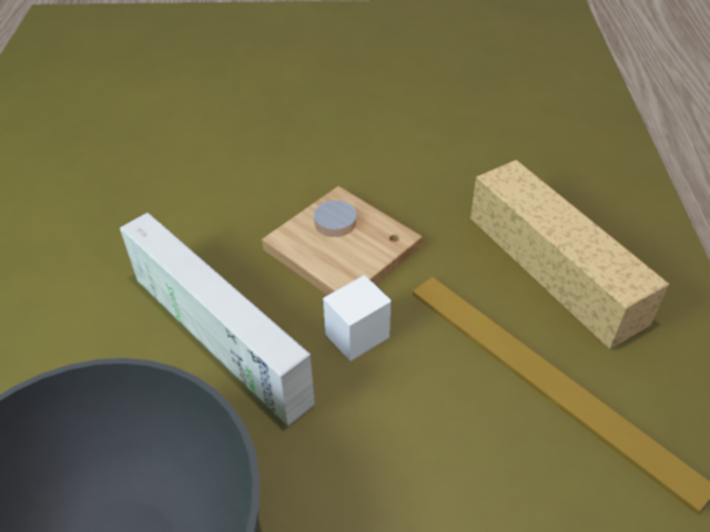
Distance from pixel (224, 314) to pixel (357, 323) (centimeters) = 6.9
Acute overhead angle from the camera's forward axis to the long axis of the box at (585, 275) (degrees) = 31
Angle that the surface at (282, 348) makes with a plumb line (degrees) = 90
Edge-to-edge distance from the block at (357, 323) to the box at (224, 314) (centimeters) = 3.3
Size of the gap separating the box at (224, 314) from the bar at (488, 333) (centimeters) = 9.2
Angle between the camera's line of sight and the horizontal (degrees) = 46
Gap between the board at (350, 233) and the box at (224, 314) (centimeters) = 5.3
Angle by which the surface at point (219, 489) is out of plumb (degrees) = 39
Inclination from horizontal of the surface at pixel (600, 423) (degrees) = 0
